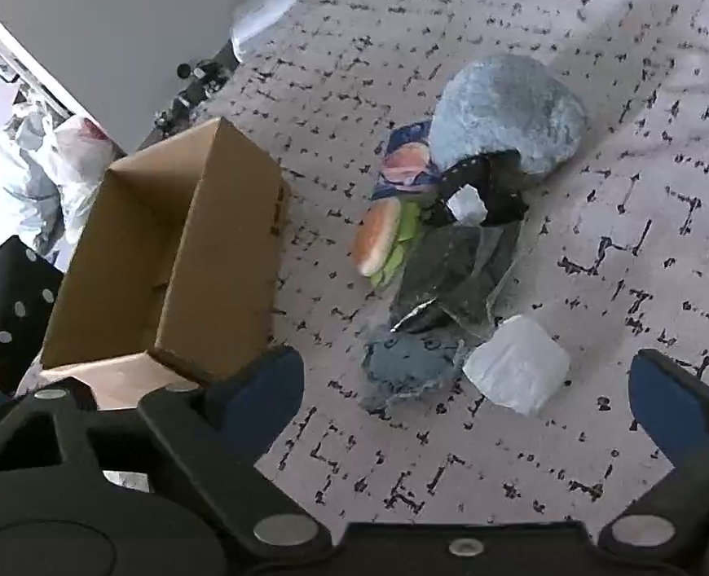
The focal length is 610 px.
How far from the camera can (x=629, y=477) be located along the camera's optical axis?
0.259m

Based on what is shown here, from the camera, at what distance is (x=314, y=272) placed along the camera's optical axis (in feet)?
1.445

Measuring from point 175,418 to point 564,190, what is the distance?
0.311 meters

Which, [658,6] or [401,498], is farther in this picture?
[658,6]

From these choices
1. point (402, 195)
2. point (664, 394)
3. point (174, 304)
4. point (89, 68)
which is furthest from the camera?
point (89, 68)

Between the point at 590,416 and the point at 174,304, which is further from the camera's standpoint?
the point at 174,304

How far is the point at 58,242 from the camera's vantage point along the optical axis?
1.595 meters

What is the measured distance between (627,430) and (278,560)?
25.8cm

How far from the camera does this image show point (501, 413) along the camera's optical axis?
1.019 ft

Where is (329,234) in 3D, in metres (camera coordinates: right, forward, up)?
(-0.019, 0.450, 0.039)

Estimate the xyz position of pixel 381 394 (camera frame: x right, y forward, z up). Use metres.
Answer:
(0.014, 0.337, -0.059)

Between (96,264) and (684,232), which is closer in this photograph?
(684,232)

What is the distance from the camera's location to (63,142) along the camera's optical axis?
1362 mm

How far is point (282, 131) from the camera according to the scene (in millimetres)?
539

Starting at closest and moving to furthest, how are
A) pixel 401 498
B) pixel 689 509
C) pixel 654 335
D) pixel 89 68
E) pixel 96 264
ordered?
pixel 689 509
pixel 654 335
pixel 401 498
pixel 96 264
pixel 89 68

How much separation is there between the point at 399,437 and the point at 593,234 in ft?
0.520

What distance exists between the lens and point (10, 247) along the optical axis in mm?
1287

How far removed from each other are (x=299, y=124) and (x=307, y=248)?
13.8 cm

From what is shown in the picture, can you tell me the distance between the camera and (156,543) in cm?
5.8

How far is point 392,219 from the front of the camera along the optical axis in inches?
14.61

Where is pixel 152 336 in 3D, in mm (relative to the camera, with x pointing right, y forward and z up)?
(-173, 501, -44)

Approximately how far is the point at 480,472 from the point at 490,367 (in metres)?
0.061

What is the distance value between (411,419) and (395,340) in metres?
0.046
